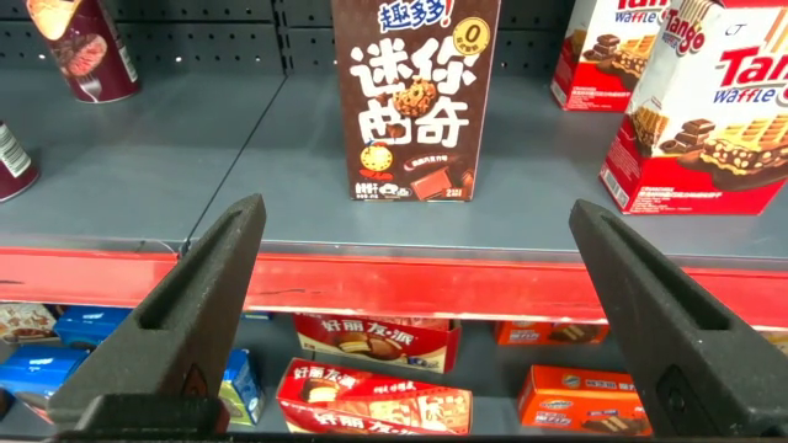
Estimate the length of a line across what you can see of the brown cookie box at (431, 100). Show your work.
Real span ≈ 7.8 cm
Edges: (342, 100), (485, 100)
Span in pixels = 485 − 342 = 143 px
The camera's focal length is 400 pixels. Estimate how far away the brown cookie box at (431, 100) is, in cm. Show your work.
Depth = focal length × real span ÷ span in pixels = 400 × 7.8 ÷ 143 = 21.8 cm
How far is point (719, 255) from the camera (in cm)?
22.4
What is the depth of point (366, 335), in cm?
56.4
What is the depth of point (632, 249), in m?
0.096
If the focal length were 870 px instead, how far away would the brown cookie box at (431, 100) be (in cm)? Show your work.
Depth = focal length × real span ÷ span in pixels = 870 × 7.8 ÷ 143 = 47.5 cm
